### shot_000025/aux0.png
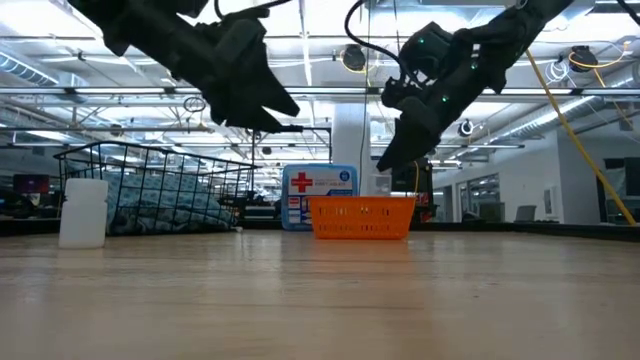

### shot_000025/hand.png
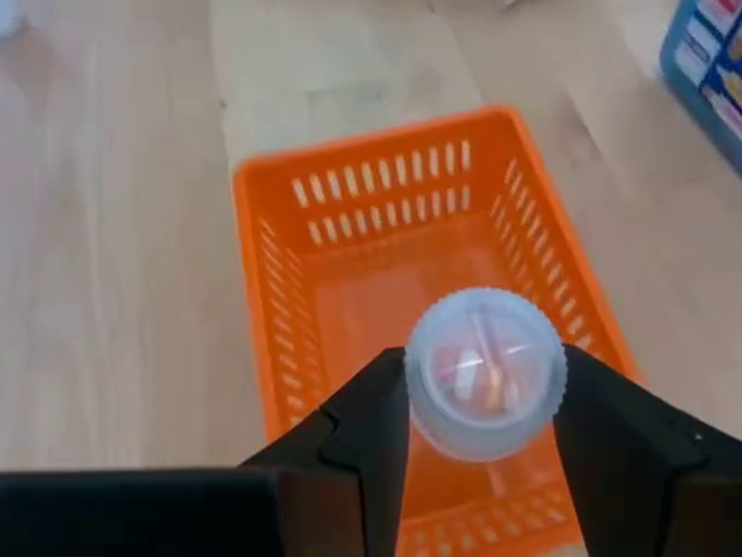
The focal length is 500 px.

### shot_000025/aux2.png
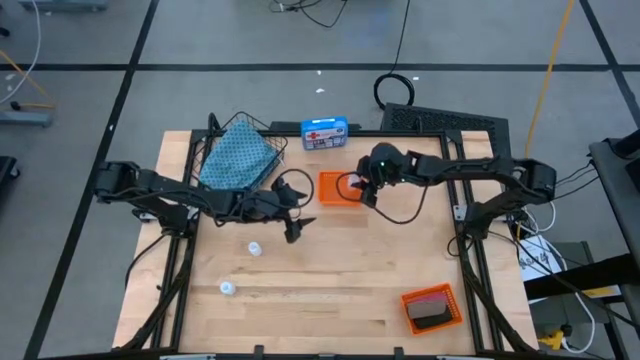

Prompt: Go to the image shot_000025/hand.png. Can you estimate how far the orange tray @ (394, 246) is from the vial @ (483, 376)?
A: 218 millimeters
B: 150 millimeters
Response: B

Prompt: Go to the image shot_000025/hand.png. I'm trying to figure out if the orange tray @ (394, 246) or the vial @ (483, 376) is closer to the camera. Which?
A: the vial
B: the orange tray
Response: A

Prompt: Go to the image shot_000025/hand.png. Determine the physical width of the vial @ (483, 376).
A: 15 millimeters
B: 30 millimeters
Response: B

